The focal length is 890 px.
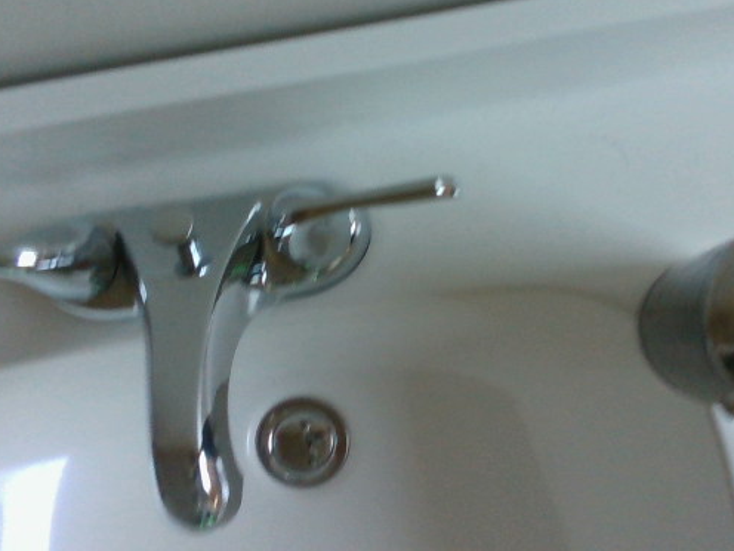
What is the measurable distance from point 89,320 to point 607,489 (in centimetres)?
22.8

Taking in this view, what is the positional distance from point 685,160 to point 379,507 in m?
0.194

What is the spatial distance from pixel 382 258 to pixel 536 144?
0.271 feet

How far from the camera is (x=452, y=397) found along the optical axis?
0.376m

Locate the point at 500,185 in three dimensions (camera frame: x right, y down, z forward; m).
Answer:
(0.058, -0.039, 0.382)

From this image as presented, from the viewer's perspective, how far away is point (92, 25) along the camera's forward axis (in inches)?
12.85

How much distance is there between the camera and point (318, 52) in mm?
334

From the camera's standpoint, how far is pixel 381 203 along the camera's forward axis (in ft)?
1.044

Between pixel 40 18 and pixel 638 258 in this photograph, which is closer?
pixel 40 18

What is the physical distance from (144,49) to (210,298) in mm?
99

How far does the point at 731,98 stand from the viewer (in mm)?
376

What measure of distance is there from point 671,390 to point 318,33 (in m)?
0.203

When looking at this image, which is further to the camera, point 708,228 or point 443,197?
point 708,228

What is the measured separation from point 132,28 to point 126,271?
0.093 meters

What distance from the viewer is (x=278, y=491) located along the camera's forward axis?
0.379 m

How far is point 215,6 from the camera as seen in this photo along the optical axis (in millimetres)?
324

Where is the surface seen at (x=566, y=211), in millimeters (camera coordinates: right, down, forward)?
(85, -27, 378)

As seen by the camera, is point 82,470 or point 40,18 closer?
point 40,18

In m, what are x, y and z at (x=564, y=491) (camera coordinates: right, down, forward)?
(0.081, 0.088, 0.368)

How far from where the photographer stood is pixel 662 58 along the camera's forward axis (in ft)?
1.224

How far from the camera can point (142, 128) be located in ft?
1.208
